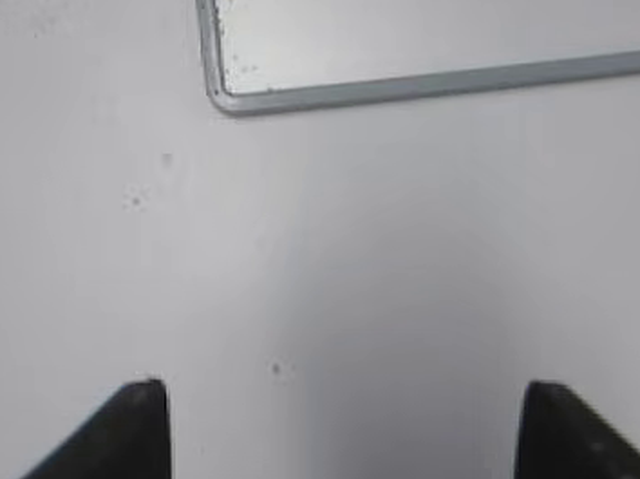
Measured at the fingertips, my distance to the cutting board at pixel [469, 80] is 10.1 inches.
